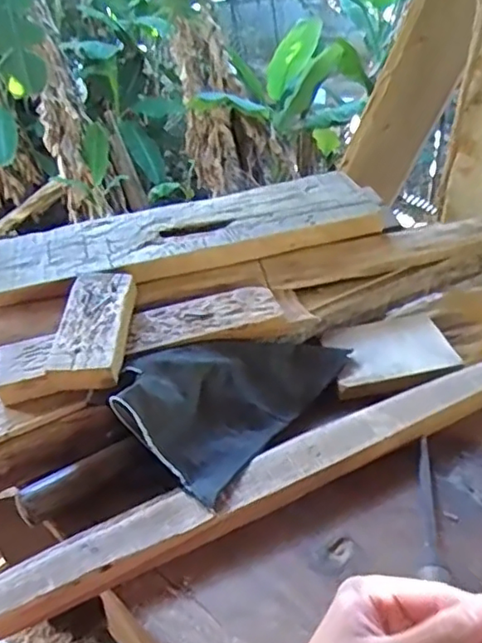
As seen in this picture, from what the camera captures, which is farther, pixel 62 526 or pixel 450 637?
pixel 62 526

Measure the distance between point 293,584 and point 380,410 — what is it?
0.17 meters

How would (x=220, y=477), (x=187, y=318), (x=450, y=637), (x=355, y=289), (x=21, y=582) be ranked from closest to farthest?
(x=450, y=637), (x=21, y=582), (x=220, y=477), (x=187, y=318), (x=355, y=289)

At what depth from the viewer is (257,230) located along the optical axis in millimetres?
669

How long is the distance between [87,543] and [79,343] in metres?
0.17

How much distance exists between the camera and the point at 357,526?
48.1 centimetres

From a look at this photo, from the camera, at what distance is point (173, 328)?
594mm

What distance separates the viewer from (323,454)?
0.51 m

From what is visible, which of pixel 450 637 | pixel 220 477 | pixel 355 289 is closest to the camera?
pixel 450 637

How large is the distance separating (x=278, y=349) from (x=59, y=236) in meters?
0.29

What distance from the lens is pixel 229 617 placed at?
435mm

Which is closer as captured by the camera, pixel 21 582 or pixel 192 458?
pixel 21 582

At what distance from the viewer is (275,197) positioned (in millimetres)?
718

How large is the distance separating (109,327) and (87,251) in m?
0.14

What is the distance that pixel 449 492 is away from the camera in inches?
19.55

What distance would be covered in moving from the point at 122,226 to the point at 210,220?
10.0cm

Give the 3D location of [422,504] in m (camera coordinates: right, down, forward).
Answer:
(0.139, 0.140, 0.481)

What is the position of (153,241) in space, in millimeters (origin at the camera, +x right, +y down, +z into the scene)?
(-95, -87, 667)

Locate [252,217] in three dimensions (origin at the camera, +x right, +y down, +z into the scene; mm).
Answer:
(13, -115, 678)

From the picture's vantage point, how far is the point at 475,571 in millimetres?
443

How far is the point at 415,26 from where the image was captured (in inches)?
30.64

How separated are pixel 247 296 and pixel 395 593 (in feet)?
1.09

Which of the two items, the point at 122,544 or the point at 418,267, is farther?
the point at 418,267
